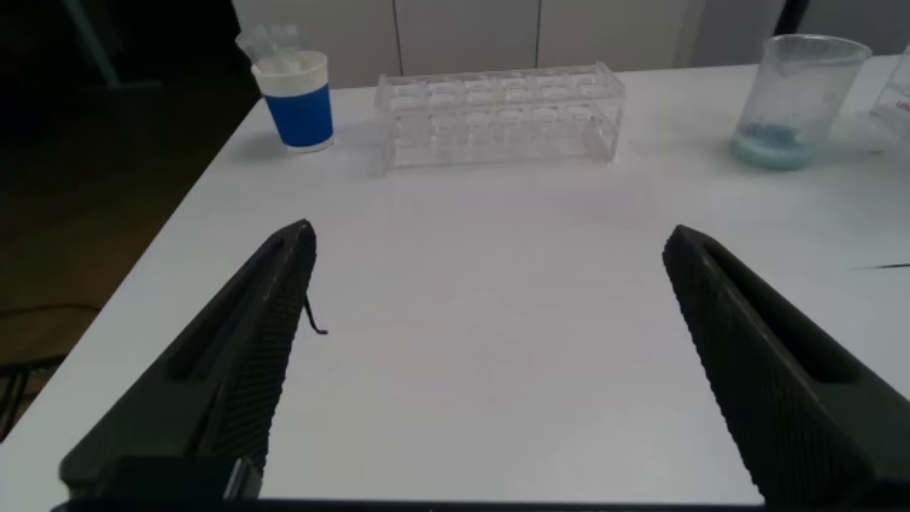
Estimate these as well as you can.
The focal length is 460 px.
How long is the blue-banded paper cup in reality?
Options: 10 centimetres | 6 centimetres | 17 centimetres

10 centimetres

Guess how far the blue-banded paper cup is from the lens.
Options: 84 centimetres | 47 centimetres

47 centimetres

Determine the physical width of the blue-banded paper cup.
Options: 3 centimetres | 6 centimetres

6 centimetres

